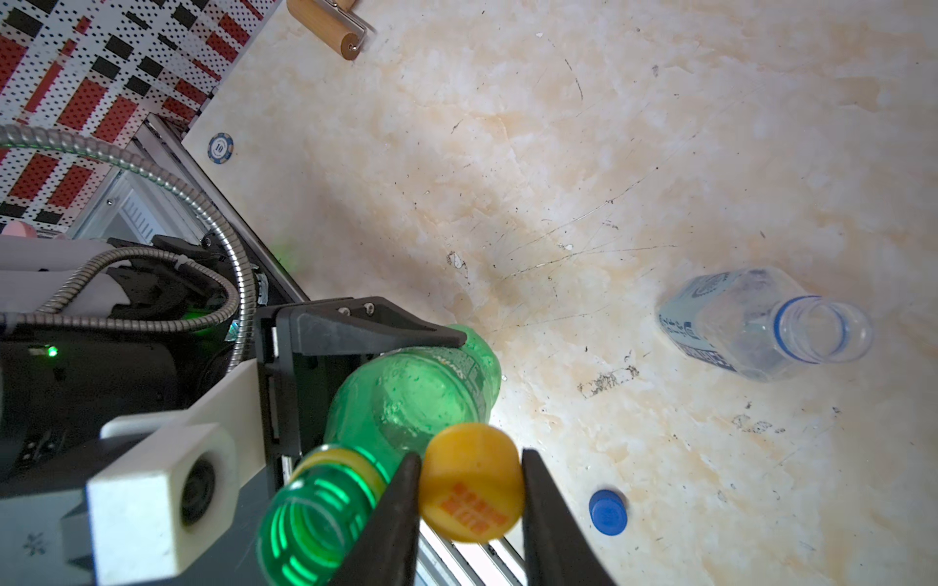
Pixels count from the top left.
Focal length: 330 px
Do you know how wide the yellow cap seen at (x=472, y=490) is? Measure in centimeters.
2.6cm
